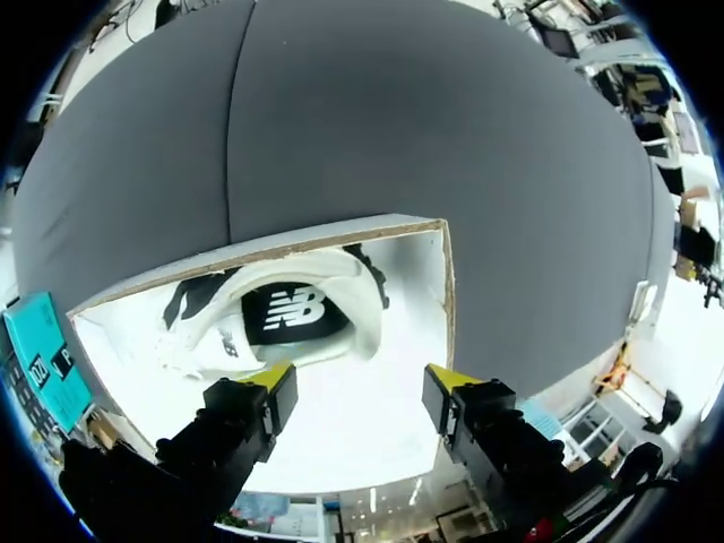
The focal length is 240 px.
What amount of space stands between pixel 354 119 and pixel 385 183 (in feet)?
0.23

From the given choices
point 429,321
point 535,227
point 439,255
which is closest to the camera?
point 439,255

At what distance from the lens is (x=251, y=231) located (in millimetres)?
205

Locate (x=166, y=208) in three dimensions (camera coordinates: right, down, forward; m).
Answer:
(-0.206, -0.073, 0.181)

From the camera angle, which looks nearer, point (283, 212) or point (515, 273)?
point (283, 212)

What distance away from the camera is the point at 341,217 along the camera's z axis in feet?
0.70

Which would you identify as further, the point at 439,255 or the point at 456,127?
the point at 456,127

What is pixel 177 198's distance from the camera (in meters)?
0.18

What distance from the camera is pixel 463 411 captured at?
65mm

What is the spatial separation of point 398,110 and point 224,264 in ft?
0.67

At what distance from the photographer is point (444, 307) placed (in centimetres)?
14.2

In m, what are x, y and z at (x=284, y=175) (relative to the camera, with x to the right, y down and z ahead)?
(-0.071, -0.093, 0.195)

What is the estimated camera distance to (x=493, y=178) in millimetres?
222

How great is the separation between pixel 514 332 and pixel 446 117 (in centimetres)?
29.3

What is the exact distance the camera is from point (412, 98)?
0.19m

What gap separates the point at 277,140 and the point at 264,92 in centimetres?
6.0

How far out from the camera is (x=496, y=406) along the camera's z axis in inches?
2.48

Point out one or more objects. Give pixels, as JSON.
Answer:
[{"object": "white box", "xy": [407, 294]}]
